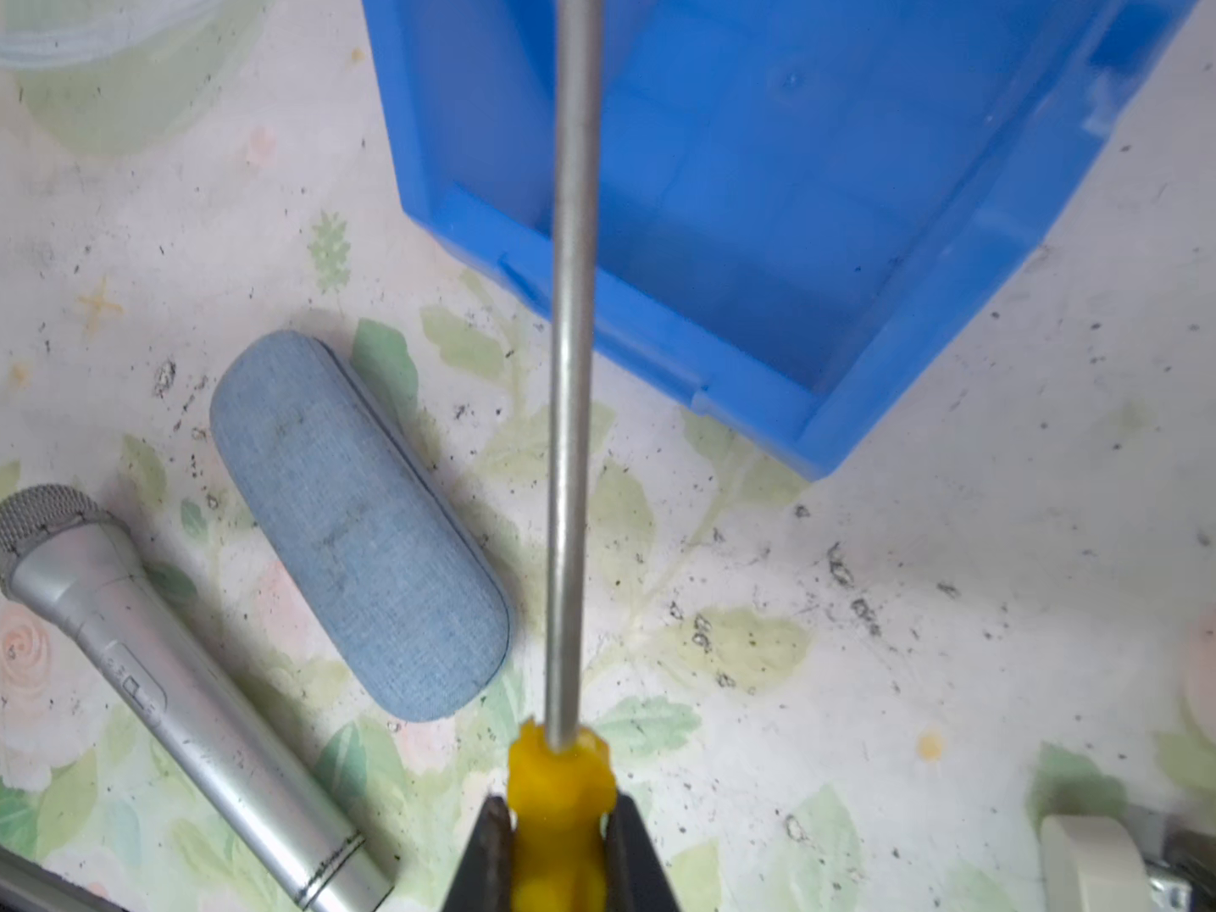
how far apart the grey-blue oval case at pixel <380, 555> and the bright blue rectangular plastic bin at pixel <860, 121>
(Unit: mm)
It's about 220 millimetres.
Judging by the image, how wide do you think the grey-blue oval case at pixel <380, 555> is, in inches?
About 2.4 inches across.
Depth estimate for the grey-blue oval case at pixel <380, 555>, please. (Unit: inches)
Maybe 8.2 inches.
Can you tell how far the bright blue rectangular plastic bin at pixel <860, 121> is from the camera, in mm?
195 millimetres from the camera.
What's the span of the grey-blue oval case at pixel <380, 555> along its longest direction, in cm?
Estimated 15.6 centimetres.
